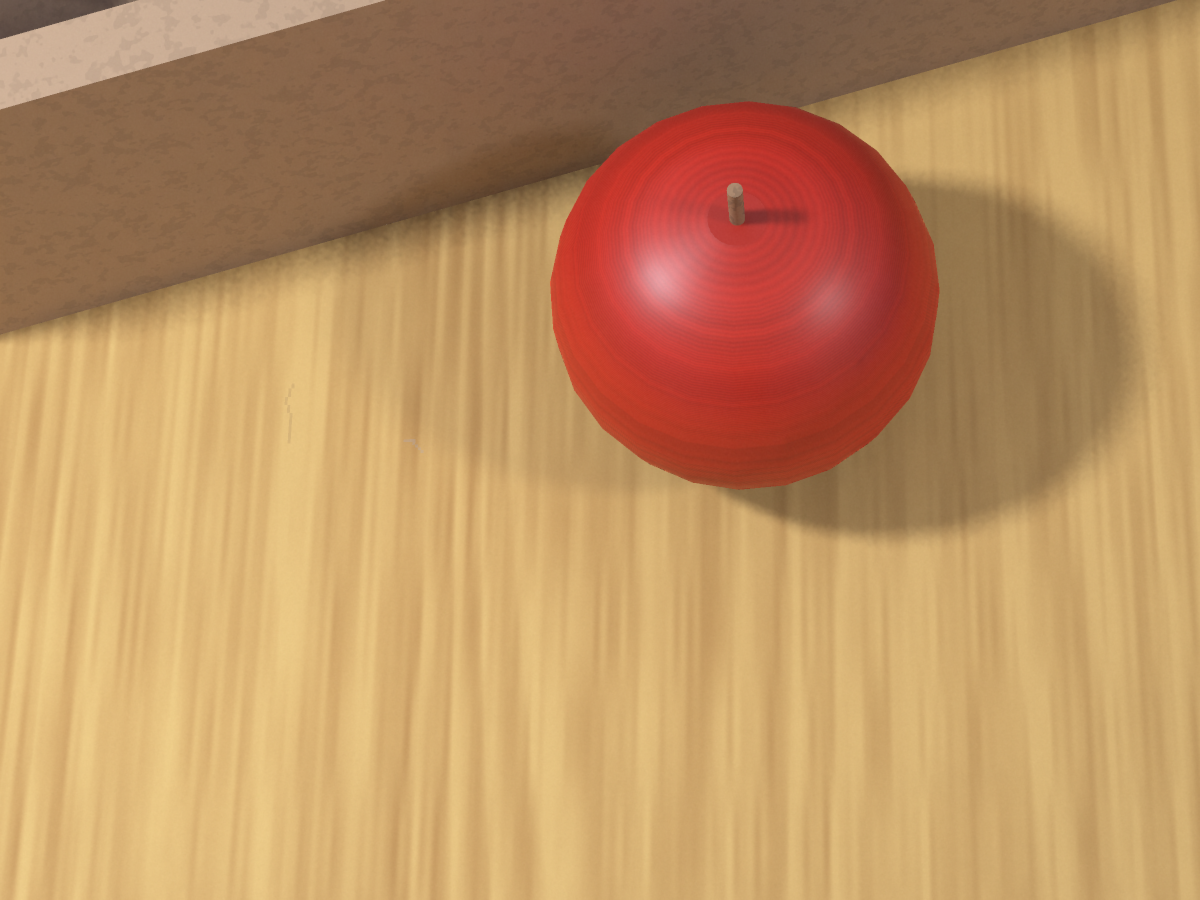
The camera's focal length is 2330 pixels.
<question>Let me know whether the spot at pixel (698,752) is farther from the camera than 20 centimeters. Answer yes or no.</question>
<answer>Yes.</answer>
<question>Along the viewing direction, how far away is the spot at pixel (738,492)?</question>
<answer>About 42.0 centimeters.</answer>
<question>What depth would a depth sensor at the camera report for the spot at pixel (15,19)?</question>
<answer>That's 46.5 centimeters.</answer>
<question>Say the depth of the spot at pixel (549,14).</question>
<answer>The camera is 39.2 centimeters from the spot at pixel (549,14).</answer>
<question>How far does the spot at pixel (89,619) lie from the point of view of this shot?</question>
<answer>It's 42.3 centimeters away.</answer>
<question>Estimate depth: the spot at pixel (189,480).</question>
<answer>About 43.1 centimeters.</answer>
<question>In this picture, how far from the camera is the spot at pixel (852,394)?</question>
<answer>Around 37.7 centimeters.</answer>
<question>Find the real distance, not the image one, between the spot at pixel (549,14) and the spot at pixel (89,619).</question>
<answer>13.8 centimeters</answer>
